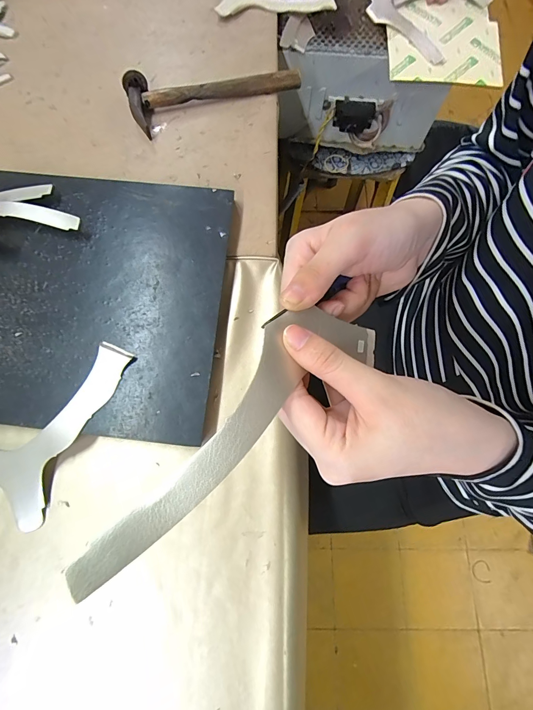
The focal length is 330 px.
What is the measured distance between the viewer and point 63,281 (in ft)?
1.195

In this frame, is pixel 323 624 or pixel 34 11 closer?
pixel 34 11

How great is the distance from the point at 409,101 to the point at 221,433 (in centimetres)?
69.7

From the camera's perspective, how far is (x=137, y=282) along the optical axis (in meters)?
0.365

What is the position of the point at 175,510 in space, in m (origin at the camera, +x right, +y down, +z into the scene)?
(-0.040, 0.068, 0.144)

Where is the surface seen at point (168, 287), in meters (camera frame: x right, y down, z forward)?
(-0.108, -0.075, 0.363)

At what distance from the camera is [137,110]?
436mm

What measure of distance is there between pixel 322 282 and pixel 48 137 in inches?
19.56

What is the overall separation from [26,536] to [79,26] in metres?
0.719

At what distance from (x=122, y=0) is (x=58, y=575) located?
0.807 m

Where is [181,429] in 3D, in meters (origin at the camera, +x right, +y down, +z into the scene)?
(-0.083, 0.073, 0.322)

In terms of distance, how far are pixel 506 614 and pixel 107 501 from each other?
1.130 m

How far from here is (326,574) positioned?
93.7 centimetres

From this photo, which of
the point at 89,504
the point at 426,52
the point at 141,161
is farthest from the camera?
the point at 426,52

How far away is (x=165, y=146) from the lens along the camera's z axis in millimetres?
447

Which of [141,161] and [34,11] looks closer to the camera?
[141,161]

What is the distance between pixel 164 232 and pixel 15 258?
16.8 cm

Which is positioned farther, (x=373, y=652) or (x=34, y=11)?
(x=373, y=652)

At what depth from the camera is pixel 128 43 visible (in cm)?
50.3

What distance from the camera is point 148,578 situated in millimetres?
303

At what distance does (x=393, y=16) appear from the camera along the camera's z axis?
0.539m

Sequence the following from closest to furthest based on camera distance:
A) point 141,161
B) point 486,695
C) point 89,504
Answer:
point 89,504 < point 141,161 < point 486,695

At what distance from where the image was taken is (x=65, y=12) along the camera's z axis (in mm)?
527
